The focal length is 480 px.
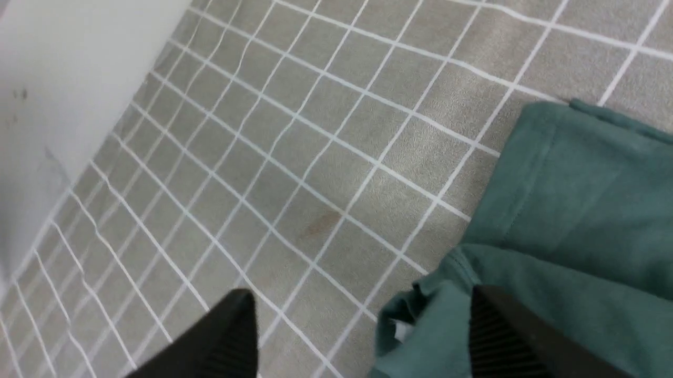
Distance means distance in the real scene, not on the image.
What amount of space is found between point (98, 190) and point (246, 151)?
0.205 meters

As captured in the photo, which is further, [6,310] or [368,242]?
[6,310]

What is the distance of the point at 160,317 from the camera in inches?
14.78

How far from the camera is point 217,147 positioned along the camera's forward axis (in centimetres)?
40.1

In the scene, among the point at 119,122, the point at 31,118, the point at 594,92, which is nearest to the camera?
the point at 594,92

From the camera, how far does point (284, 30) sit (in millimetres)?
398

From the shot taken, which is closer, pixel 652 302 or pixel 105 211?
pixel 652 302

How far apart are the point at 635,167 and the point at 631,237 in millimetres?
31

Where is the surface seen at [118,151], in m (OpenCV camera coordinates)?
(-0.233, -0.047, 0.489)

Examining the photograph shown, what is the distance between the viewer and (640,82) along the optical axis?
0.232 metres

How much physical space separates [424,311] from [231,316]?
0.143 meters

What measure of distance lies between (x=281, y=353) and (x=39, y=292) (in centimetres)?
33.1

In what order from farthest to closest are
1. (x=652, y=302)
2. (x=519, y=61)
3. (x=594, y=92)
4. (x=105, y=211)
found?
(x=105, y=211)
(x=519, y=61)
(x=594, y=92)
(x=652, y=302)

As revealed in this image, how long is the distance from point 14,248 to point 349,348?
1.545 feet

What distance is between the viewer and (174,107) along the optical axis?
45.8 cm

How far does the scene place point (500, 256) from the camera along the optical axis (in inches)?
8.75

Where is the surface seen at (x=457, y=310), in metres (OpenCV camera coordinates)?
(0.051, 0.051, 0.218)

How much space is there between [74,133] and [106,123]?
0.062m

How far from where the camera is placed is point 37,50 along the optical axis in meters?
0.694

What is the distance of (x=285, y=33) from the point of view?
396mm

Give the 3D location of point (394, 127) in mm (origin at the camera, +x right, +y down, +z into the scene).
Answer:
(31, -45, 305)

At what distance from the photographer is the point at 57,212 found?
518 mm

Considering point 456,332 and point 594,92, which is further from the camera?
point 594,92
